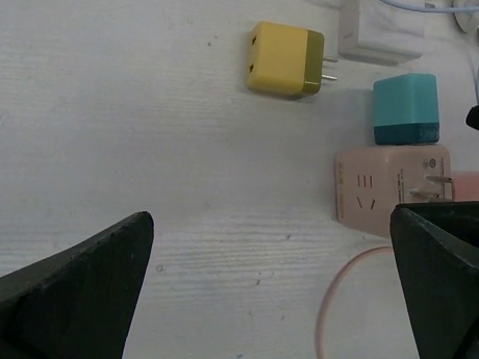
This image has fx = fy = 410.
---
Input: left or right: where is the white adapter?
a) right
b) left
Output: a
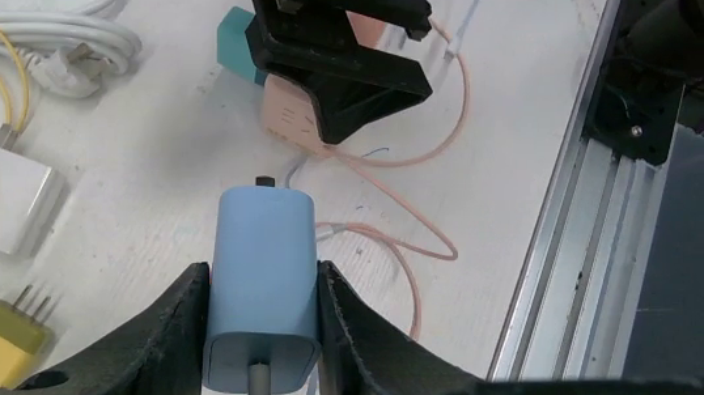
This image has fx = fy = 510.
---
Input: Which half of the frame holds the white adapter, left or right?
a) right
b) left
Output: b
